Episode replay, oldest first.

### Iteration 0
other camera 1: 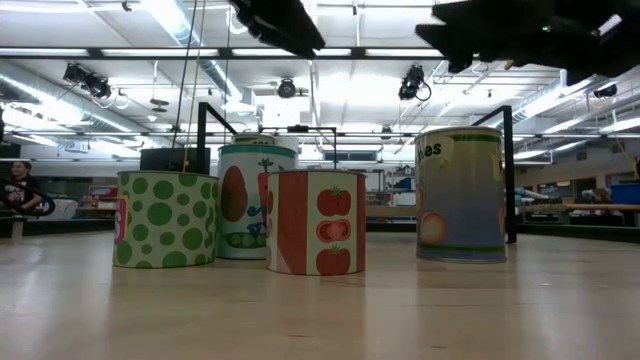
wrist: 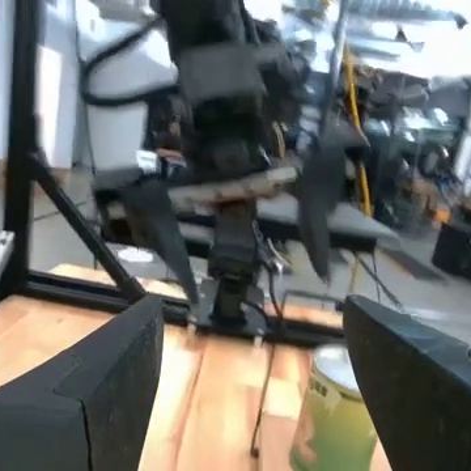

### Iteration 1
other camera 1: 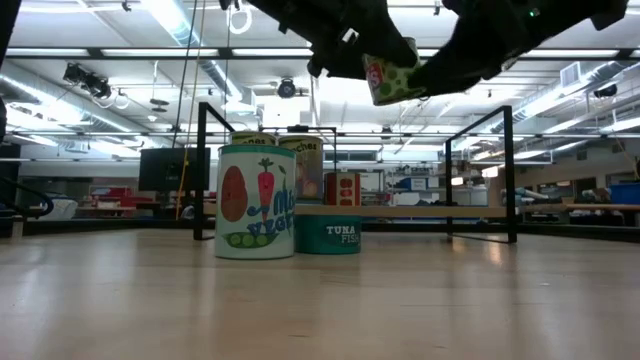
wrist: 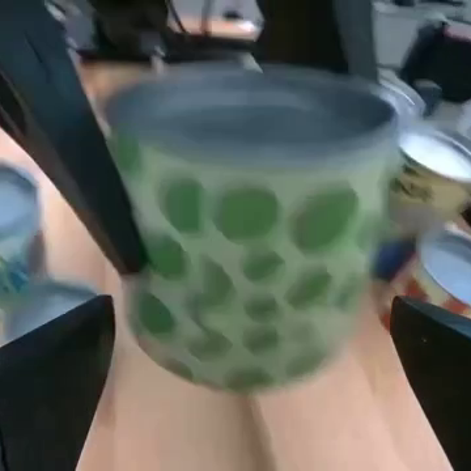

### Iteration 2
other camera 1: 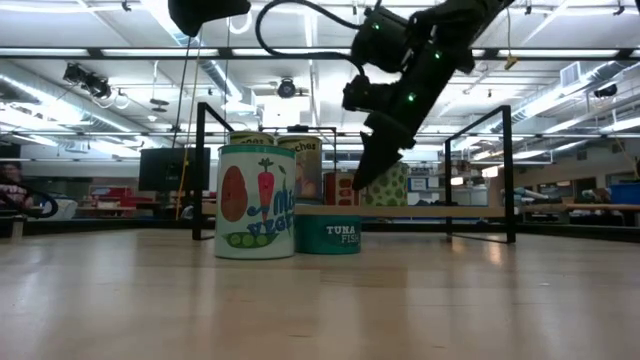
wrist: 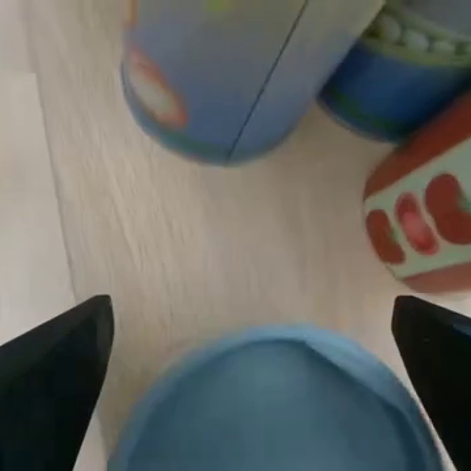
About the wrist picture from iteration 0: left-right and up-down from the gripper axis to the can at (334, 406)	3.1 inches right, then 7.2 inches down
